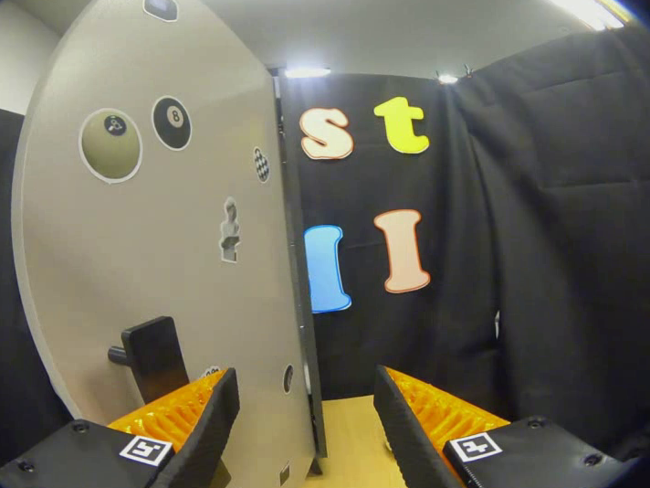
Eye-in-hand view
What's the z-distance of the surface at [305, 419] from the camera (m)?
0.409 metres.
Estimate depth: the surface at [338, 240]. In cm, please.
92.7 centimetres.
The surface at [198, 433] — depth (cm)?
7.8 centimetres.
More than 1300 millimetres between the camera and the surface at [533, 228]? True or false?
False.
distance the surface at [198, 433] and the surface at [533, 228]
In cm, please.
95.8 centimetres.
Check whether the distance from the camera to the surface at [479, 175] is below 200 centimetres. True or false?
True.
